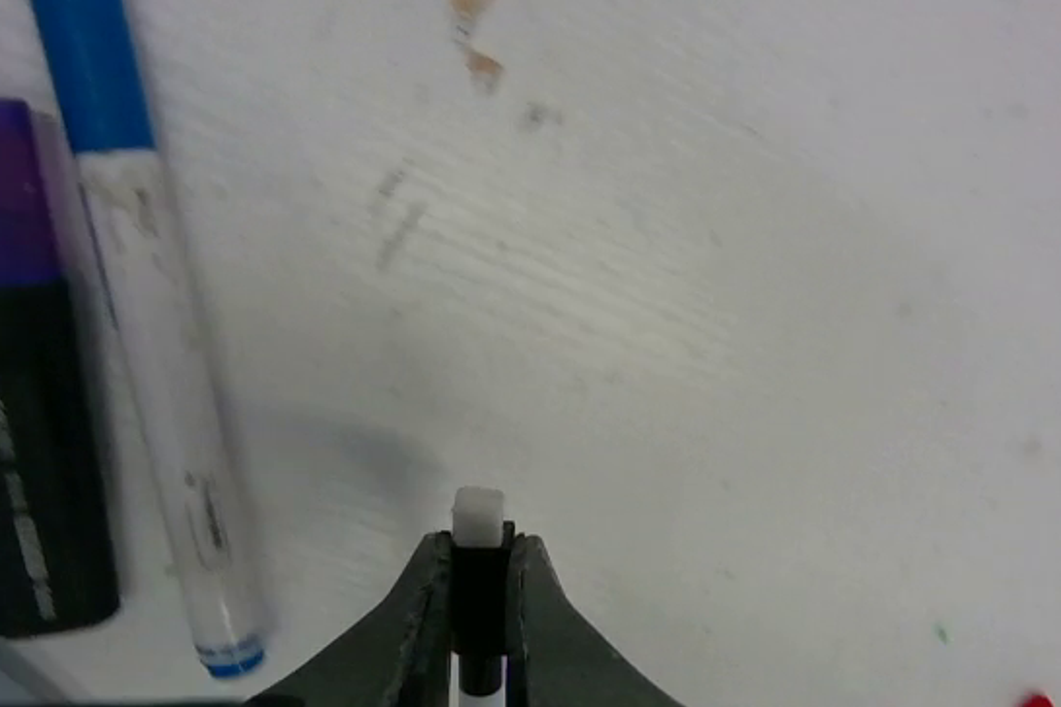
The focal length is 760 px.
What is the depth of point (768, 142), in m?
0.188
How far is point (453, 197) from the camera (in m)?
0.168
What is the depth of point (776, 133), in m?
0.188
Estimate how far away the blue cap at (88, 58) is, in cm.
12.5
